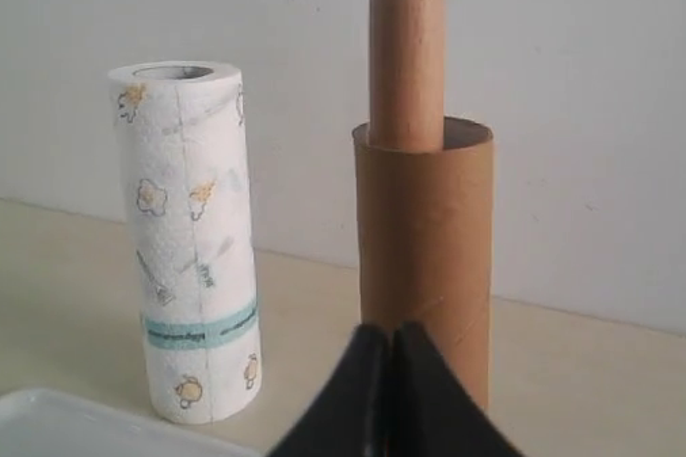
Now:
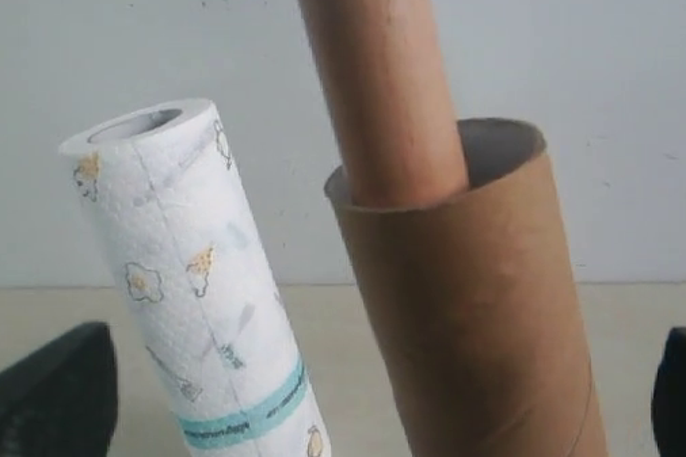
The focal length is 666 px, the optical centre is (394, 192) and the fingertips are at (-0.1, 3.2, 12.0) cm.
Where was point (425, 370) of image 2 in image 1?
[391, 255]
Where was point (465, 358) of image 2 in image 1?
[417, 252]
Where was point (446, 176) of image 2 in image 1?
[430, 140]
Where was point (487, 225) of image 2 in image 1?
[448, 173]
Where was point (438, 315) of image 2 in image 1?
[406, 222]
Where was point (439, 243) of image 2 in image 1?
[418, 176]
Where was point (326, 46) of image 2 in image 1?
[380, 45]
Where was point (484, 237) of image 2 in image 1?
[445, 179]
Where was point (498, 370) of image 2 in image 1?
[433, 267]
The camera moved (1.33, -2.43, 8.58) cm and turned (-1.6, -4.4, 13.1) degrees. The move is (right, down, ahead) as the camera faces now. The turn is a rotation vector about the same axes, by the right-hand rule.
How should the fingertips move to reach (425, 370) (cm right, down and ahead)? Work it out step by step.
Match in image 1: (391, 255)
Lens distortion: small
With the camera's turn undone = (391, 255) rotated by (1.6, 4.4, -13.1) degrees = (454, 230)
Disparity in y = 230 - 370 = -140 px
Pixels from centre = 230 - 192 = 38 px
Depth = (focal length × move down - pixels from centre × move ahead) / disparity = (666 × (-2.43) - 38 × 8.58) / (-140) = (-1618.38 - 326.04) / (-140) = -1944.42 / (-140) = 13.9 cm
Right of the camera = (x - centre x) × depth / focal length = (425 - 394) × 13.9 / 666 = 0.6 cm
Down from the camera = (y - centre y) × depth / focal length = (370 - 192) × 13.9 / 666 = 3.7 cm
From the fingertips = (right, down, depth) - fingertips = (0.6, 3.7, 13.9) - (-0.1, 3.2, 12.0) = (0.7, 0.5, 1.9) cm
If I closed now, would that point be between the fingertips? no
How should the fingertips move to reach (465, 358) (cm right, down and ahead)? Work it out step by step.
Match in image 1: (417, 252)
Lens distortion: small
With the camera's turn undone = (417, 252) rotated by (1.6, 4.4, -13.1) degrees = (479, 221)
Disparity in y = 221 - 358 = -137 px
Pixels from centre = 221 - 192 = 29 px
Depth = (focal length × move down - pixels from centre × move ahead) / disparity = (666 × (-2.43) - 29 × 8.58) / (-137) = (-1618.38 - 248.82) / (-137) = -1867.2 / (-137) = 13.6 cm
Right of the camera = (x - centre x) × depth / focal length = (465 - 394) × 13.6 / 666 = 1.4 cm
Down from the camera = (y - centre y) × depth / focal length = (358 - 192) × 13.6 / 666 = 3.4 cm
From the fingertips = (right, down, depth) - fingertips = (1.4, 3.4, 13.6) - (-0.1, 3.2, 12.0) = (1.5, 0.2, 1.6) cm
If I closed now, would that point be between the fingertips? maybe
